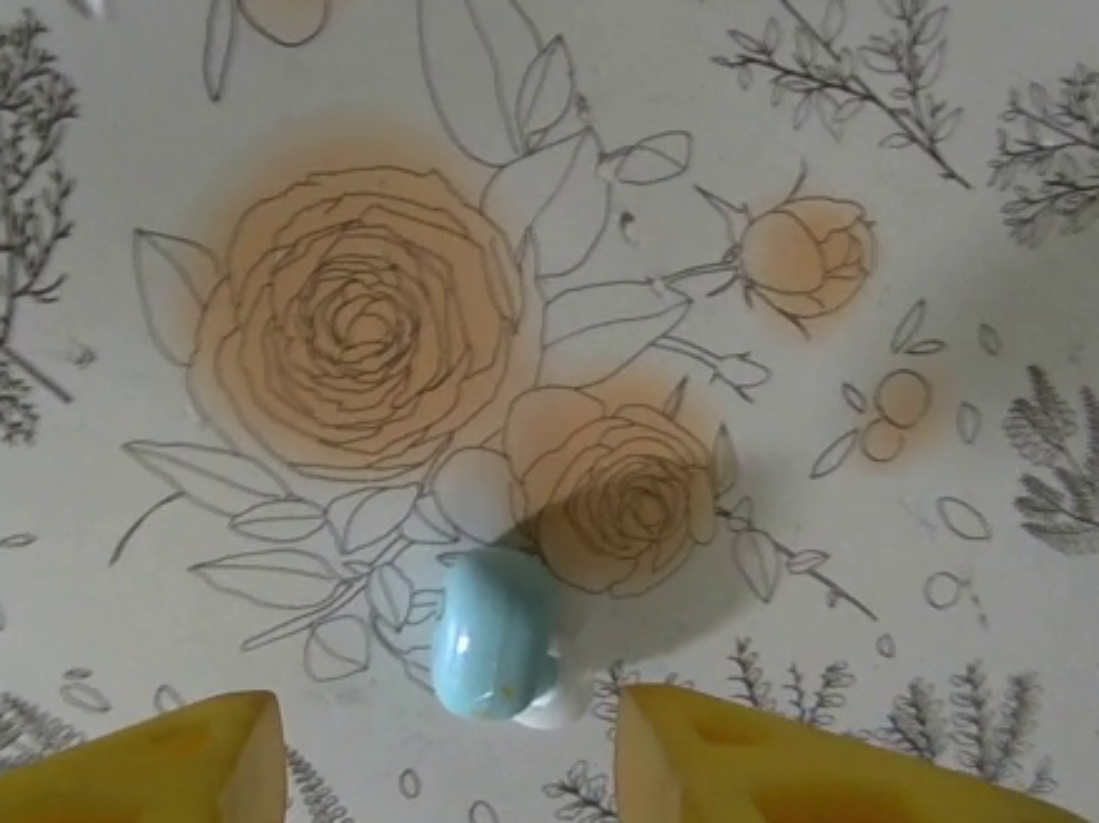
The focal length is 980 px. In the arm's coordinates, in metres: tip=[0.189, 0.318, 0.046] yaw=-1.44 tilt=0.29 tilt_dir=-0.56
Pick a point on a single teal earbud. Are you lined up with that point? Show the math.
Single teal earbud: pixel (490, 633)
Where the gripper would land: (399, 590)
Offset right in the picture ~ 0.009 m
Offset up in the picture ~ -0.001 m
Picture right, in the arm's axes = (cos(yaw), sin(yaw)) = (cos(-1.44), sin(-1.44)) = (0.130, -0.991)
Picture up, in the arm's axes = (-sin(yaw), cos(yaw)) = (0.991, 0.130)
Move = offset right * picture right + offset up * picture up = 0.009 * (0.130, -0.991) + (-0.001) * (0.991, 0.130) = (0.000, -0.009) m
Target = tip + move = (0.189, 0.318) + (0.000, -0.009) = (0.189, 0.309) m
Length of the move = sqrt(0.000**2 + (-0.009)**2) = 0.009 m
Lined up (within 0.02 m)? 0.009 < 0.02, so yes
